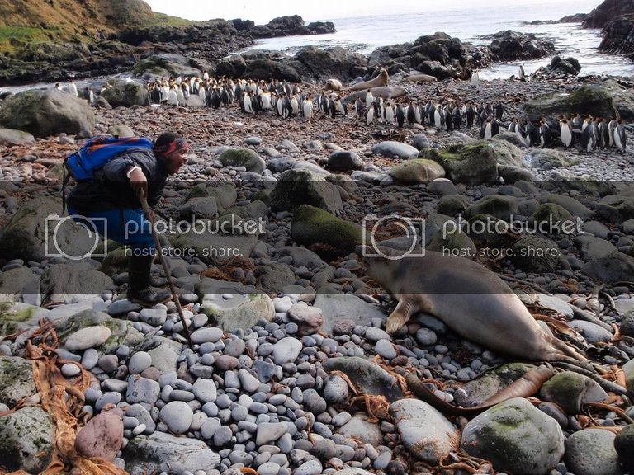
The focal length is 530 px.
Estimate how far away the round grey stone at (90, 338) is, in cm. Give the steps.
Edge pixels: (64, 345), (111, 332)
Physical size ~ 33.7 cm
Apparent size = sqrt((111 - 64)**2 + (345 - 332)**2) = 49 px
Distance from the camera = focal length * physical size / apparent size = 530 * 33.7 / 49 = 364.5 cm
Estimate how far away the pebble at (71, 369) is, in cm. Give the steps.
Edge pixels: (60, 370), (81, 370)
Physical size ~ 13.1 cm
Apparent size = 81 - 60 = 21 px
Distance from the camera = focal length * physical size / apparent size = 530 * 13.1 / 21 = 330.6 cm
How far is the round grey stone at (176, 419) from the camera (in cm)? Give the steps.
Edge pixels: (159, 417), (192, 417)
Physical size ~ 19.7 cm
Apparent size = 192 - 159 = 33 px
Distance from the camera = focal length * physical size / apparent size = 530 * 19.7 / 33 = 316.4 cm
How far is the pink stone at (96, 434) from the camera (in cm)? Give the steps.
Edge pixels: (110, 409), (110, 462)
Physical size ~ 28.6 cm
Apparent size = 462 - 409 = 53 px
Distance from the camera = focal length * physical size / apparent size = 530 * 28.6 / 53 = 286.0 cm
